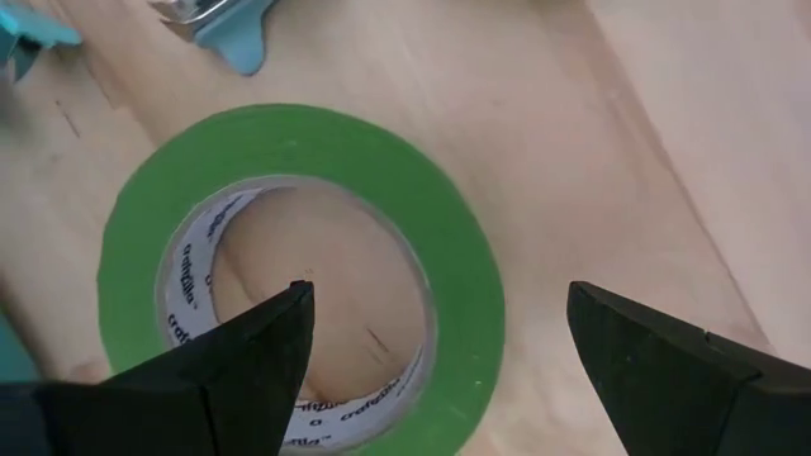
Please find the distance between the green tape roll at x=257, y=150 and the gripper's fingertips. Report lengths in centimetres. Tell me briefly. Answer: roughly 6.3 cm
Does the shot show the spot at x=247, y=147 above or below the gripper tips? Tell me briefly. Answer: The spot at x=247, y=147 appears above the gripper tips in the shot.
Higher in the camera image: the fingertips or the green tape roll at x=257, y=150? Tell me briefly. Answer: The green tape roll at x=257, y=150 is higher in the camera image.
